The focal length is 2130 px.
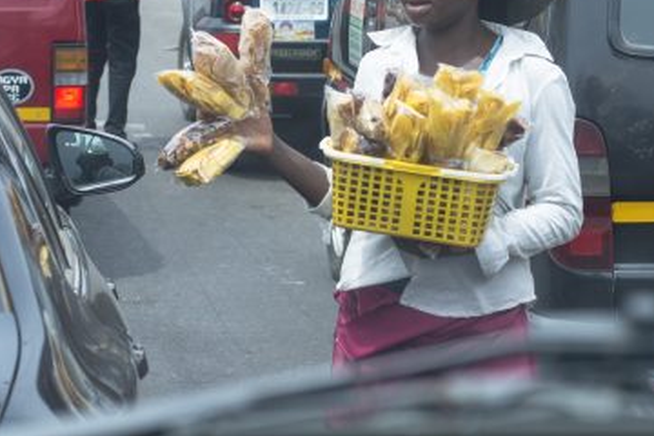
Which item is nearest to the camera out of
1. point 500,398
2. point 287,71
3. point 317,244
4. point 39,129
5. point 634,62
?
point 500,398

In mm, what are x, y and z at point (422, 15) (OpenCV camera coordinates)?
(188, -399, 4180)

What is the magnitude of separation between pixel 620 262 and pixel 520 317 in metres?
1.02

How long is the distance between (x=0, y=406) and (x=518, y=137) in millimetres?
1341

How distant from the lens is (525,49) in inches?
163

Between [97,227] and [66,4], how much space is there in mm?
2051

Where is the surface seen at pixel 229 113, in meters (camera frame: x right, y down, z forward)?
(-0.18, -0.19, 3.96)

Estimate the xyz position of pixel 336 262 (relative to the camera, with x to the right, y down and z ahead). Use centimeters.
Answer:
(3, 15, 722)

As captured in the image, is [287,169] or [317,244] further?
[317,244]

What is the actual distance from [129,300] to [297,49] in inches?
146

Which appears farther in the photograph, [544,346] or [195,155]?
[195,155]

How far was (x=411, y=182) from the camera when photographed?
3.79 meters

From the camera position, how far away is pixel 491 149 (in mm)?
3809

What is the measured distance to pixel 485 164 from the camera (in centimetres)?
378

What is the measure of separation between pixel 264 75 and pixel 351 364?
575mm

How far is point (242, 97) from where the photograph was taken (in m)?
3.97

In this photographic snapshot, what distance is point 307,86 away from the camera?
479 inches

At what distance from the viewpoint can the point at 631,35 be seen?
201 inches

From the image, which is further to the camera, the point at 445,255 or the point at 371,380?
the point at 445,255

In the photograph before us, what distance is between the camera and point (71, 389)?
301 cm

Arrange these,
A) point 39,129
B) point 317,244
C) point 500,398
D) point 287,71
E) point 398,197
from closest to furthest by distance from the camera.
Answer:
point 500,398 < point 398,197 < point 39,129 < point 317,244 < point 287,71

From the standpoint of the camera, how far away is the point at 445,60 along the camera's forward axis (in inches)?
165

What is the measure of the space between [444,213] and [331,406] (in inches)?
81.3
